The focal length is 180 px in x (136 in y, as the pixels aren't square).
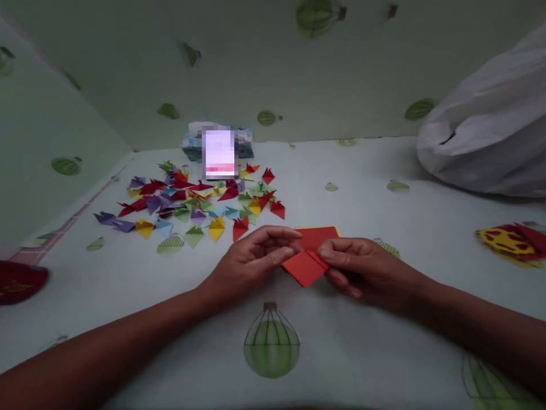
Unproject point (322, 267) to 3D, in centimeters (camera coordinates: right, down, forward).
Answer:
(5.2, 8.6, 18.4)

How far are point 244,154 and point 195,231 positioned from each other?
291 mm

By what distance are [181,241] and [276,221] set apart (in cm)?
17.2

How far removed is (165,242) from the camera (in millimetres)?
302

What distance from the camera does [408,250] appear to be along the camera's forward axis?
0.28 metres

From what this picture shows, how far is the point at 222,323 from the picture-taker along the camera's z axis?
21.1 centimetres

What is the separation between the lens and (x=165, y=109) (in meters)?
0.43

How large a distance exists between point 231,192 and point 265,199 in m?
0.08

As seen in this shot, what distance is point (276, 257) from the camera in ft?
0.65

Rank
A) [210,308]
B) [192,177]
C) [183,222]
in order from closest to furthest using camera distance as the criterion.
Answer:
1. [210,308]
2. [183,222]
3. [192,177]

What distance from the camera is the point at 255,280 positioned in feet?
0.60

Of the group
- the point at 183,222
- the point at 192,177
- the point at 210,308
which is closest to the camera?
the point at 210,308

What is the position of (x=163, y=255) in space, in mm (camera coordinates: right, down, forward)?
(-181, 110, 285)

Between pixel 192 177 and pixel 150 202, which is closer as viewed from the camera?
pixel 150 202

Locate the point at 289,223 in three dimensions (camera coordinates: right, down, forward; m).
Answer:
(0.030, 0.043, 0.317)

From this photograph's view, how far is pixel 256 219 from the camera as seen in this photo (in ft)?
1.08

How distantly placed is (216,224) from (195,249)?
0.06m

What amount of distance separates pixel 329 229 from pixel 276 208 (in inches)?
4.20

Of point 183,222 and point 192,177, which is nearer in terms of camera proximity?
point 183,222

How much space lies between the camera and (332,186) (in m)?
0.38

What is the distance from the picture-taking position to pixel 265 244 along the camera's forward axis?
22.4 cm

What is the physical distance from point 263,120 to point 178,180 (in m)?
0.30
